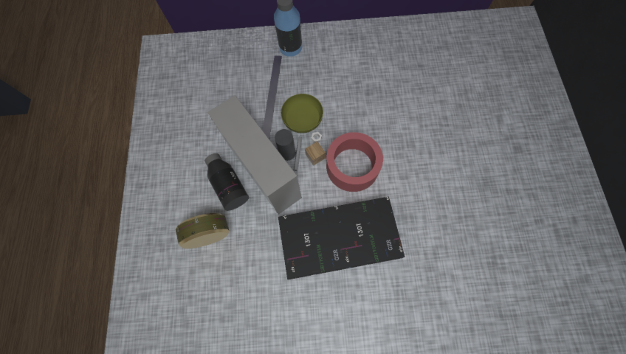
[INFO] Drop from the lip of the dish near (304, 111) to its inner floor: 0.8 inches
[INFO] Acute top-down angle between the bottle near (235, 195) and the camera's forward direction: 27°
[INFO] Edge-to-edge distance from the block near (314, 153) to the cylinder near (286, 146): 0.8 inches
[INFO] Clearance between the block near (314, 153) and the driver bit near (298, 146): 0.4 inches
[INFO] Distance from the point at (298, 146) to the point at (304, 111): 3.1 inches
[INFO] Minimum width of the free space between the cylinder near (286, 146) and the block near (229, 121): 0.6 inches
